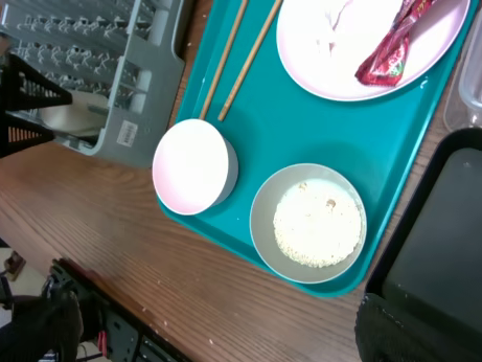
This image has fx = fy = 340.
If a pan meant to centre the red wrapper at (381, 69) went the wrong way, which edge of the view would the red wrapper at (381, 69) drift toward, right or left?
Right.
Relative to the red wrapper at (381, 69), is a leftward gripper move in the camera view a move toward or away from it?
Away from.
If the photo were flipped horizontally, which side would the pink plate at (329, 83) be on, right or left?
Left.
